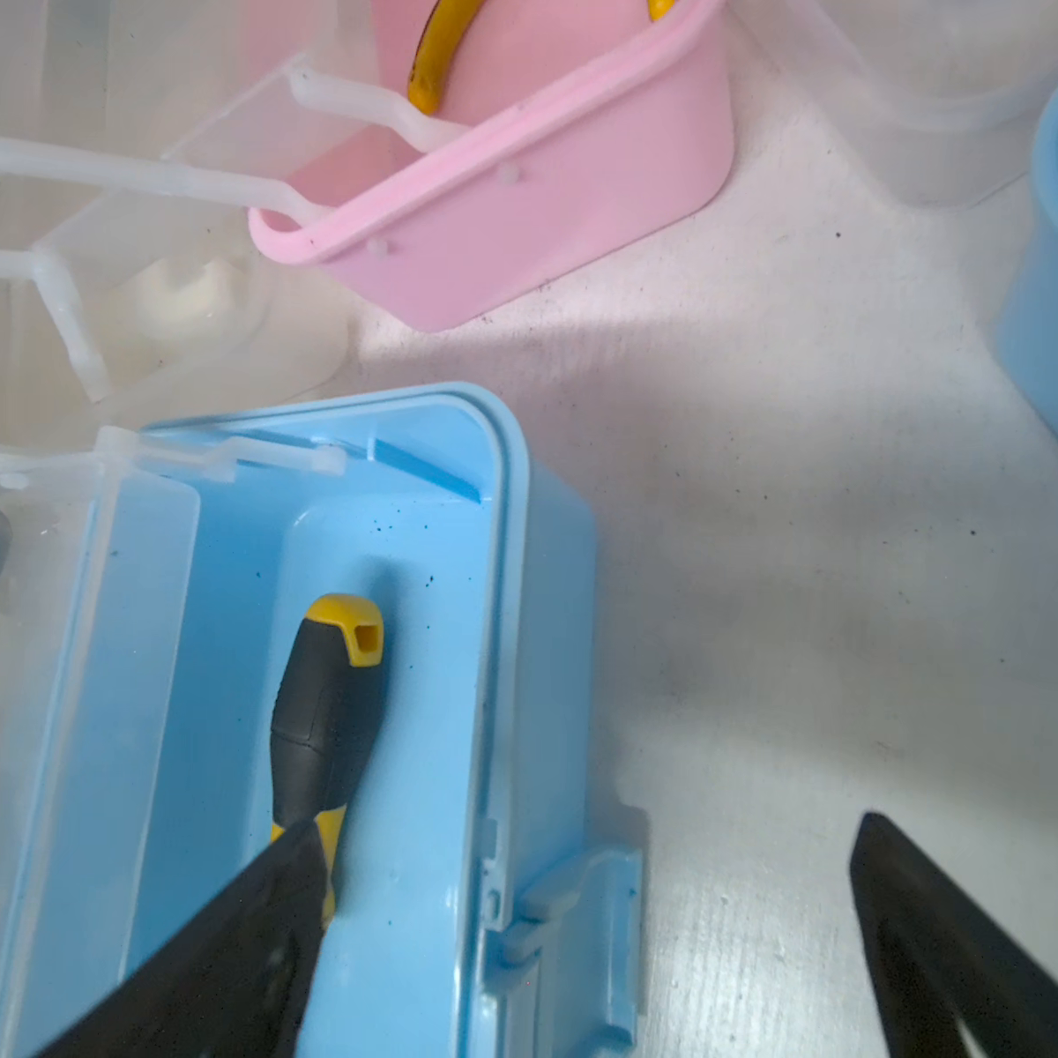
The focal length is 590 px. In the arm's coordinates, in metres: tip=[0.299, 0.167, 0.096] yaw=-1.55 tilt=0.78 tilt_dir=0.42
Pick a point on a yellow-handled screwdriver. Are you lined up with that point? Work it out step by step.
Yellow-handled screwdriver: pixel (328, 696)
Spot straight below the gripper: (675, 779)
Gap right in the picture ≈ -0.106 m
Gap up in the picture ≈ 0.020 m
Picture right, in the arm's axes = (cos(yaw), sin(yaw)) = (cos(-1.55), sin(-1.55)) = (0.021, -1.000)
Picture up, in the arm's axes = (-sin(yaw), cos(yaw)) = (1.000, 0.021)
Move = gap right × picture right + gap up × picture up = -0.106 × (0.021, -1.000) + 0.020 × (1.000, 0.021) = (0.018, 0.106) m
Target = tip + move = (0.299, 0.167) + (0.018, 0.106) = (0.317, 0.273) m
Length of the move = √(0.018² + 0.106²) = 0.108 m
Lined up (within 0.02 m)? 0.108 ≥ 0.02, so no
